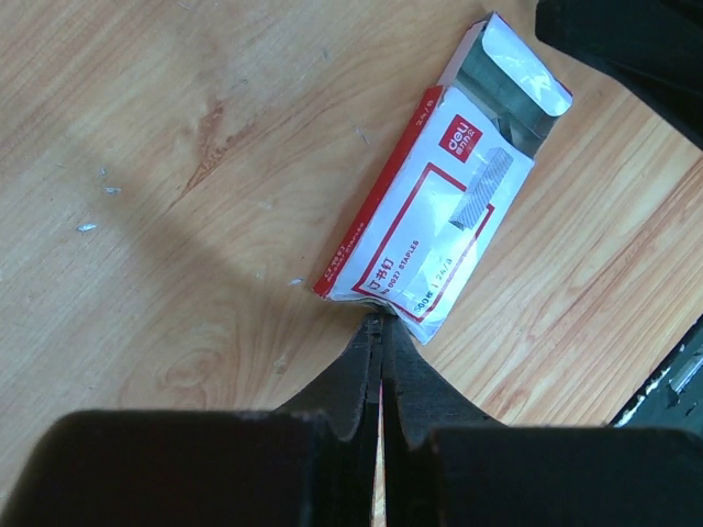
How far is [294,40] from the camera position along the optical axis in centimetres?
12.2

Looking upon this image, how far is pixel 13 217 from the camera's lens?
4.50 inches

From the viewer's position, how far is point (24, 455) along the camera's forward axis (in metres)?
0.130

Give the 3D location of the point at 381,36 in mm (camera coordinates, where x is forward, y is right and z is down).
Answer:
(129, 8, -62)

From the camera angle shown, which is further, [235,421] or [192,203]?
[192,203]

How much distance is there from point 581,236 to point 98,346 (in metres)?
0.161

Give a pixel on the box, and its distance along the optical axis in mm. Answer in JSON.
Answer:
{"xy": [438, 209], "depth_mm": 135}

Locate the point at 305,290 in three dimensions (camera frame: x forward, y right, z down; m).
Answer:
(0.143, -0.013, 0.008)

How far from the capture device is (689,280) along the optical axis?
7.85 inches

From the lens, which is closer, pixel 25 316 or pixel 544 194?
pixel 25 316

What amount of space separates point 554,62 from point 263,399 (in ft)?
0.461

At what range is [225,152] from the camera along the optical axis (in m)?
0.125

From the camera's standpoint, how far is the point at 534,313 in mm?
175

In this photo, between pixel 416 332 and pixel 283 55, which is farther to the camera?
pixel 416 332

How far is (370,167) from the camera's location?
0.138 metres

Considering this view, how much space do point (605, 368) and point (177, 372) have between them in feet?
0.560

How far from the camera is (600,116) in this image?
0.159 metres
